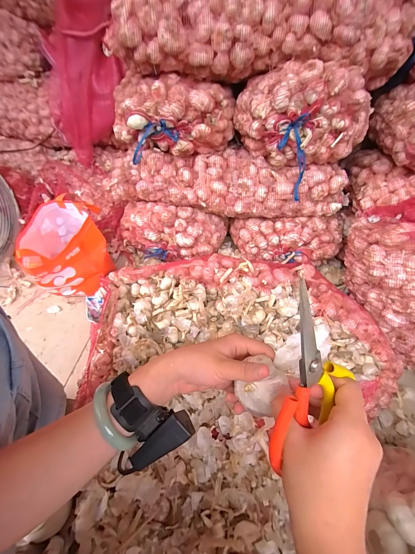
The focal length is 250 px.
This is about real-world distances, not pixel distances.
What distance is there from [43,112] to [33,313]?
2.479 ft

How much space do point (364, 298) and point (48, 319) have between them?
95.8 cm

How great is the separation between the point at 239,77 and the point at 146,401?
79.4 centimetres

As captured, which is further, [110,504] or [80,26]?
[80,26]

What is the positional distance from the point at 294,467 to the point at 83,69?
1180mm

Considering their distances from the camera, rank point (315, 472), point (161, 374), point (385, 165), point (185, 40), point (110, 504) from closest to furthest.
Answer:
point (315, 472) < point (161, 374) < point (110, 504) < point (185, 40) < point (385, 165)

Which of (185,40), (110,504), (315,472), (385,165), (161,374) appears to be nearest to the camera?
(315,472)

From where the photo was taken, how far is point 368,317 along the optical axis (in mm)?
643

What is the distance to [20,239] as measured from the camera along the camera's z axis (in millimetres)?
702

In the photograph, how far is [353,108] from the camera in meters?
0.620

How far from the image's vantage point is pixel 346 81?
0.588m

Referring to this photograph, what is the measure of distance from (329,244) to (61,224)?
91.2cm

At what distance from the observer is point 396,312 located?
0.629 m

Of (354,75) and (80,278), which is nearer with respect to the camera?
(354,75)

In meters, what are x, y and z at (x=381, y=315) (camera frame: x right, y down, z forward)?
(0.459, 0.100, 0.656)

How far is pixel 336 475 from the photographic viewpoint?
170 millimetres

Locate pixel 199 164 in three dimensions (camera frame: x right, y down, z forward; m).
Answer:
(-0.025, -0.344, 0.760)

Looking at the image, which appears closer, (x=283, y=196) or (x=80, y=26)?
(x=283, y=196)

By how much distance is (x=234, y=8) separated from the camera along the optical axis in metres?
0.571

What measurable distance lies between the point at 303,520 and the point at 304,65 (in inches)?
32.24

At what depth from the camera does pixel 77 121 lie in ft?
2.981

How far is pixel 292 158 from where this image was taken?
72.0 cm

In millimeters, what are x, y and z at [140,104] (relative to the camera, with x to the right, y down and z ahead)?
(-185, -479, 692)
